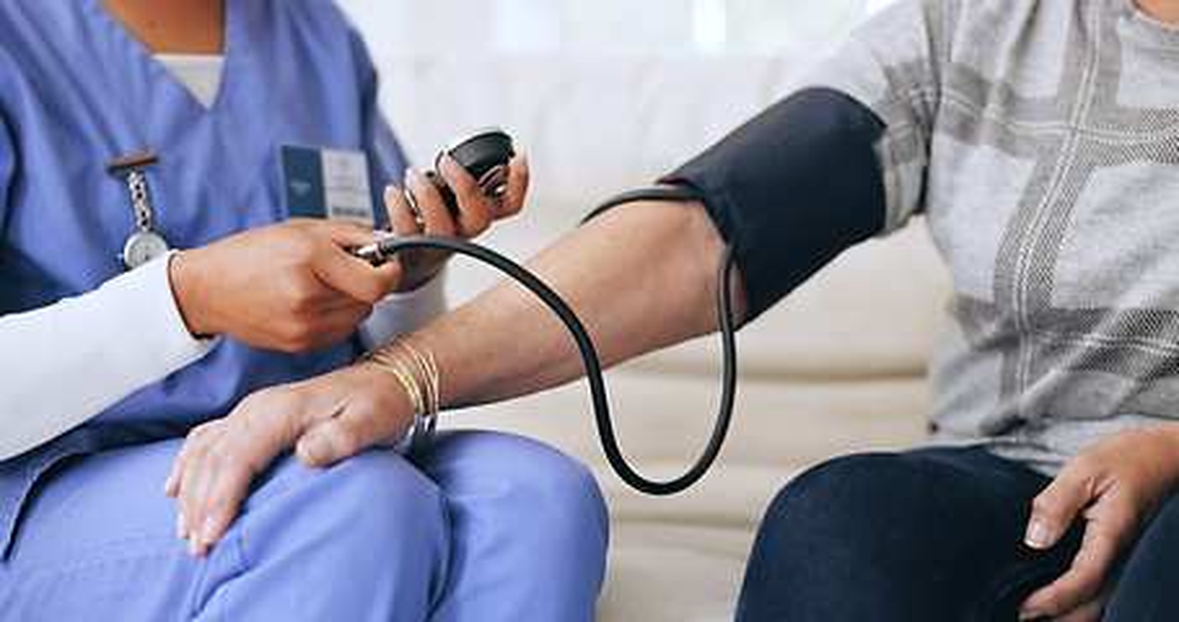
grip width for the blood pressure cuff at pixel [791, 190]:
0.12 m
the gold bangle bracelet at pixel [413, 387] len:
0.07 m
breadth of the id card on scrub at pixel [327, 185]:
0.07 m
